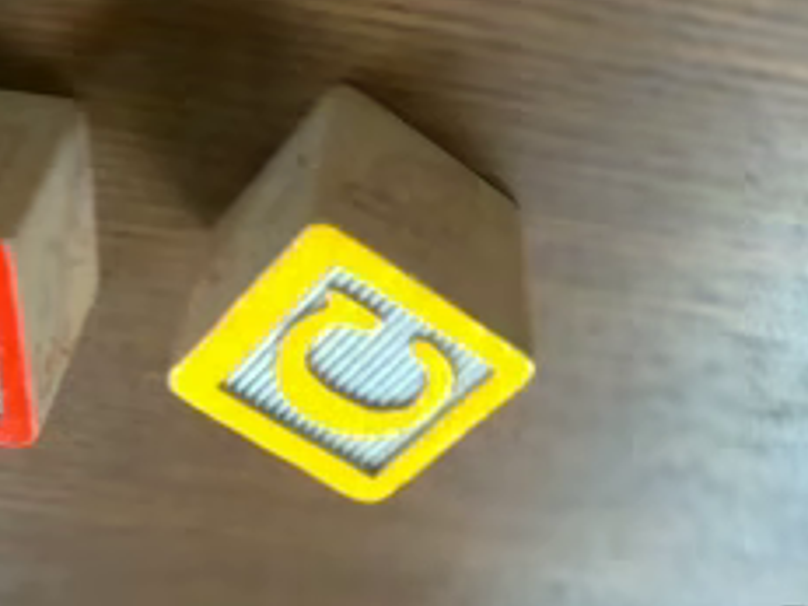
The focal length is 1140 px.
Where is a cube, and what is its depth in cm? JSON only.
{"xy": [358, 324], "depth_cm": 11.8}
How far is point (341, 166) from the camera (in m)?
0.122
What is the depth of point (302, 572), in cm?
19.1
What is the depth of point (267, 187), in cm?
13.4
